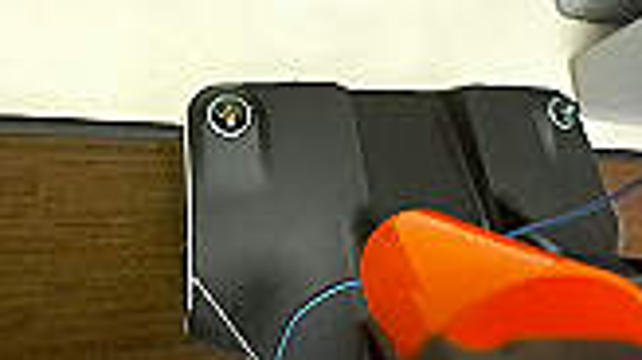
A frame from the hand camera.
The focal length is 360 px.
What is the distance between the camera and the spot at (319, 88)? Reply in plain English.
The spot at (319, 88) is at a depth of 499 millimeters.
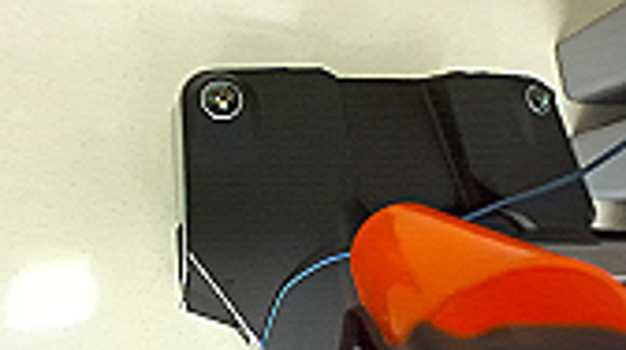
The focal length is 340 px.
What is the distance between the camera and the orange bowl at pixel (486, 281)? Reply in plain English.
The orange bowl at pixel (486, 281) is at a depth of 98 millimeters.
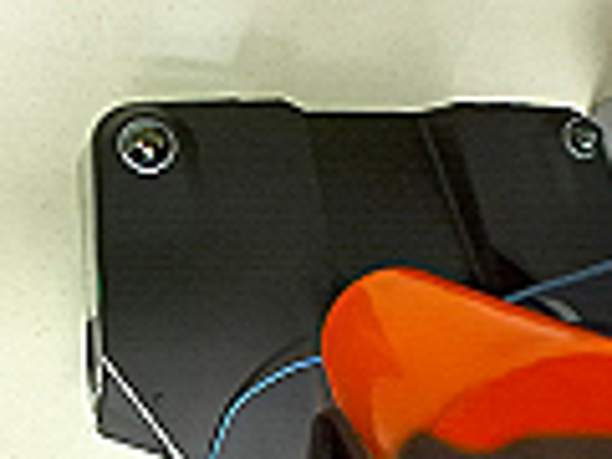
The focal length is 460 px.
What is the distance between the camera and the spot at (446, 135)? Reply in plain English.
The spot at (446, 135) is at a depth of 586 millimeters.
